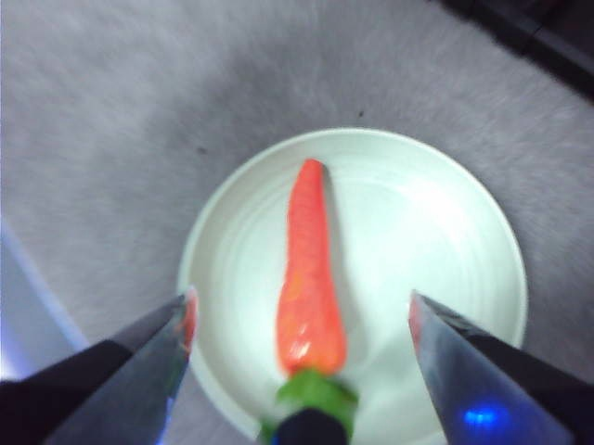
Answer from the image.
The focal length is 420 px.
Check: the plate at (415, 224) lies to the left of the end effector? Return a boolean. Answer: False
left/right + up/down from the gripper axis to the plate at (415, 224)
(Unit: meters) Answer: The sideways and vertical offset from the gripper's axis to the plate at (415, 224) is 0.07 m to the right and 0.03 m down.
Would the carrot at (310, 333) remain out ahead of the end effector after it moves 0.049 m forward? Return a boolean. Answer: True
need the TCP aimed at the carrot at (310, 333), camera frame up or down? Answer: It has to go down to point at the carrot at (310, 333).
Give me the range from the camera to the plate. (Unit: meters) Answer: Approximately 0.27 m.
